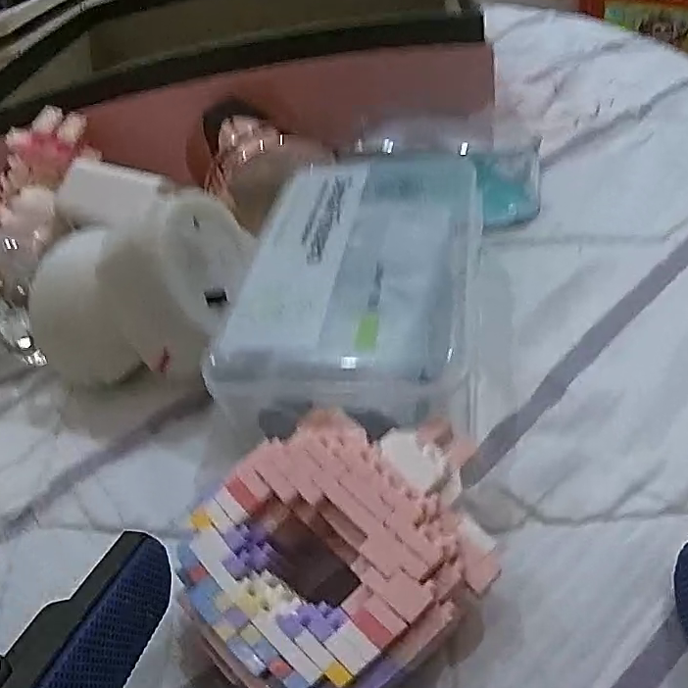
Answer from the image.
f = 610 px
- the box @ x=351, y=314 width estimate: 54 millimetres
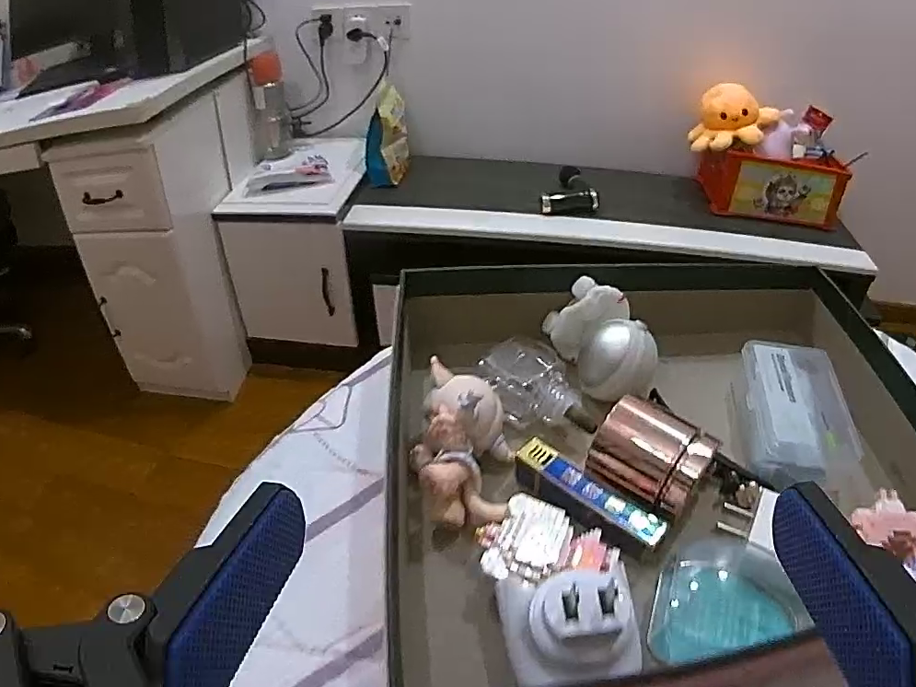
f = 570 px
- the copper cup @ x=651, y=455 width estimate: 51 millimetres
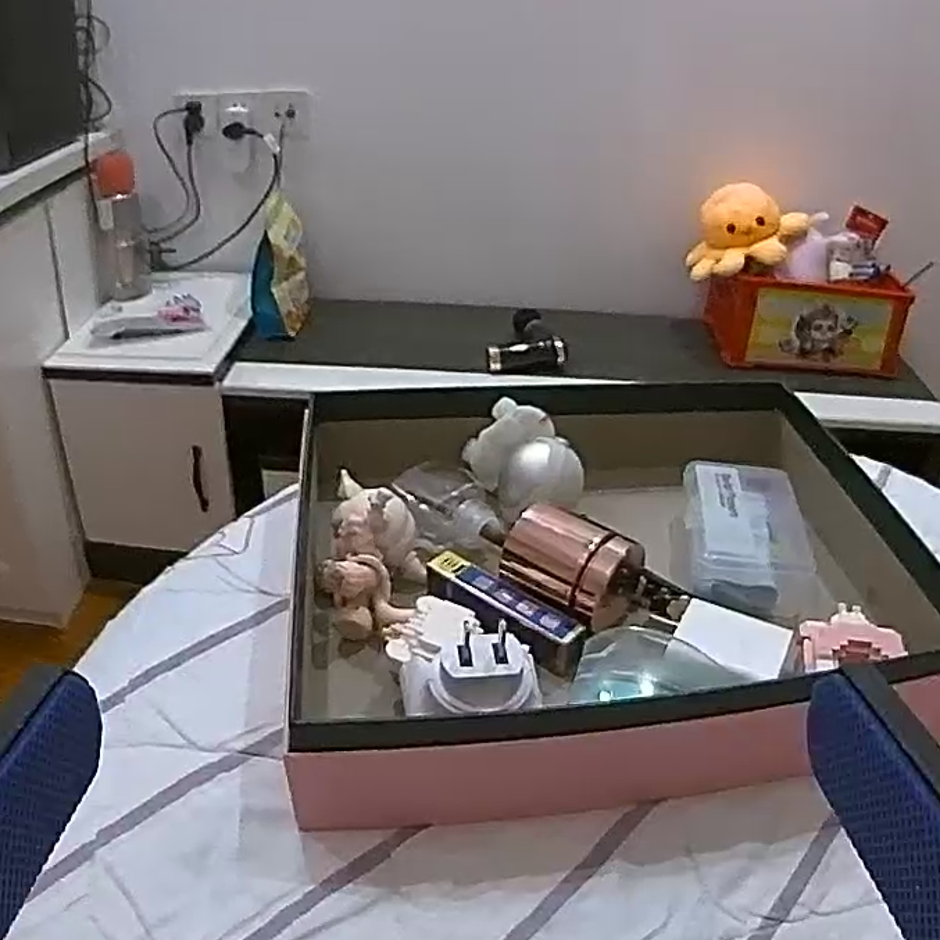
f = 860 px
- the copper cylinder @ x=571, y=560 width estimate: 39 millimetres
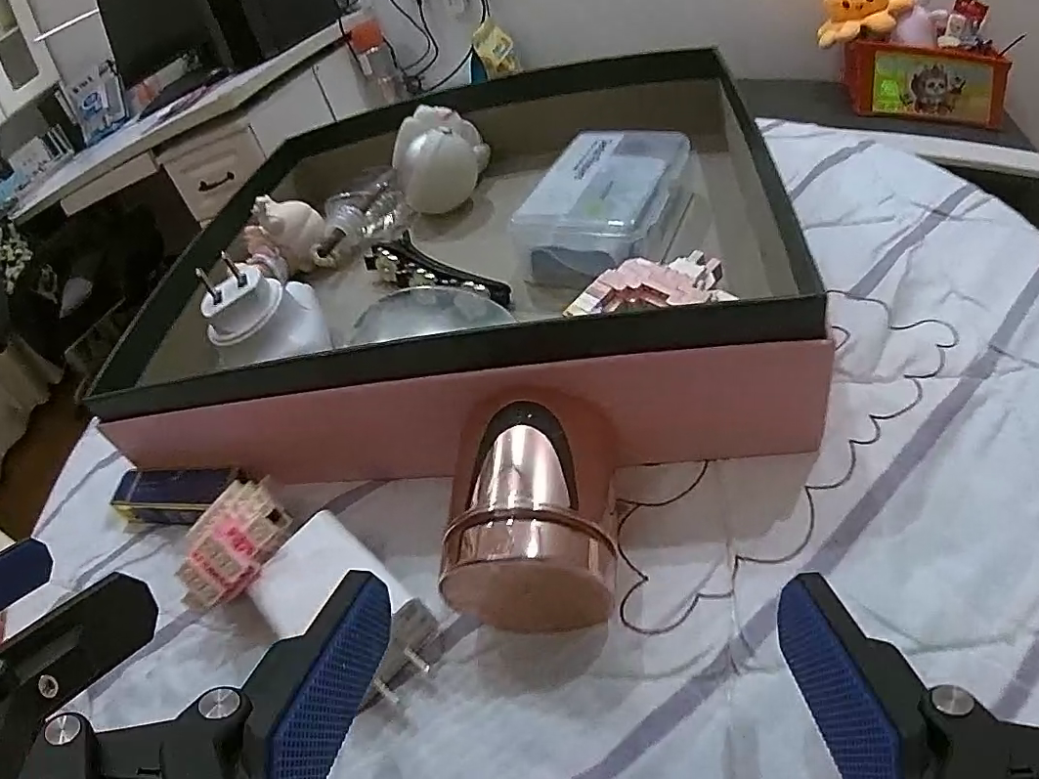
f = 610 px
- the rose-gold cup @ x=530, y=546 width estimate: 41 millimetres
